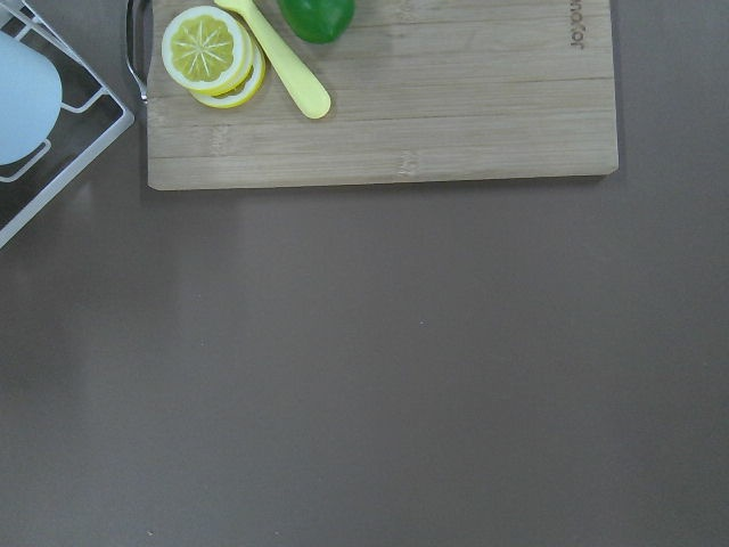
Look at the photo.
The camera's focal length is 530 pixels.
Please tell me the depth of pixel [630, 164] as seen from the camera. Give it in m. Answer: 0.377
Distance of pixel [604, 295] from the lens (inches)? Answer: 14.8
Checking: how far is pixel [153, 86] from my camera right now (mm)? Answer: 376
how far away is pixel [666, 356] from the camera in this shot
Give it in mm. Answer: 372
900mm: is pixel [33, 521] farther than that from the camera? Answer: No.
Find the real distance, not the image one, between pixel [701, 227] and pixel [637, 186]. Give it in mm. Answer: 53
